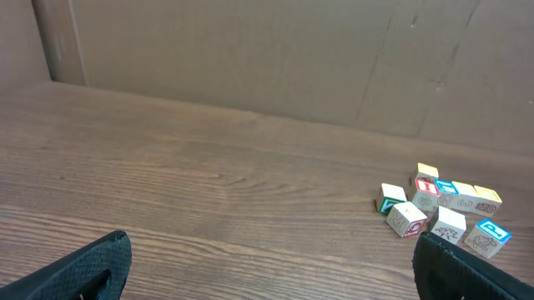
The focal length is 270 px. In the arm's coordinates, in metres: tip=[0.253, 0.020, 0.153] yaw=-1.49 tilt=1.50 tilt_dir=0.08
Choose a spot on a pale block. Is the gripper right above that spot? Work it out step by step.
Pale block: pixel (447, 222)
Spot straight below the gripper: below the picture
Offset right in the picture ~ 0.242 m
Offset up in the picture ~ 0.178 m
Picture right, in the arm's axes = (cos(yaw), sin(yaw)) = (cos(-1.49), sin(-1.49)) = (0.081, -0.997)
Picture up, in the arm's axes = (-sin(yaw), cos(yaw)) = (0.997, 0.081)
Move = offset right * picture right + offset up * picture up = 0.242 * (0.081, -0.997) + 0.178 * (0.997, 0.081) = (0.197, -0.227) m
New position = tip + move = (0.253, 0.020) + (0.197, -0.227) = (0.450, -0.207) m
Length of the move = sqrt(0.197**2 + (-0.227)**2) = 0.301 m
Lined up (within 0.02 m)? 0.301 >= 0.02, so no
